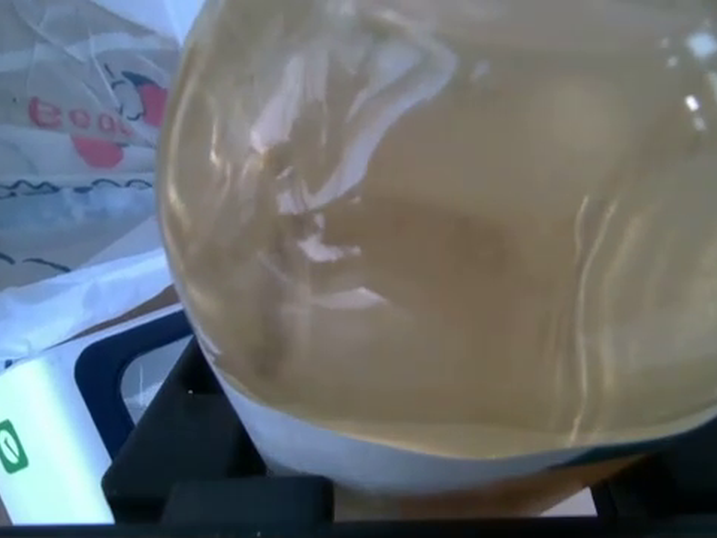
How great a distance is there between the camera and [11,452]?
0.558 feet

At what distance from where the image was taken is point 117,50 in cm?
29.9

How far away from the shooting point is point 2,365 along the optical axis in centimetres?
16.7

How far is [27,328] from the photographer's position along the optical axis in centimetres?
16.6

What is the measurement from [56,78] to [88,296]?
162 mm

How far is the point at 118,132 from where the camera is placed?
28.0 cm

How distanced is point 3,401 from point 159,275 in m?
0.07

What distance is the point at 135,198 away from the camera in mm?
254

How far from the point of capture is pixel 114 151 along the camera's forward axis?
0.27m

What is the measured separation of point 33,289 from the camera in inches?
6.77

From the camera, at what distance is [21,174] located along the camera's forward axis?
0.752 feet

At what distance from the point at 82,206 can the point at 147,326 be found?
9.1 centimetres

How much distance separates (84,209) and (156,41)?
0.14m

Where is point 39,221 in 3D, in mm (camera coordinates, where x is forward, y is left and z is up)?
(221, 145, 21)

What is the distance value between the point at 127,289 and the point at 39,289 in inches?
1.17

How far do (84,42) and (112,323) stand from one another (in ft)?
0.64

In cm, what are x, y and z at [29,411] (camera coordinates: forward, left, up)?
(16.2, 11.0, -4.8)

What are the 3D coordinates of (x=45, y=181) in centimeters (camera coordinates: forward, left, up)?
(23.6, 15.2, 4.3)
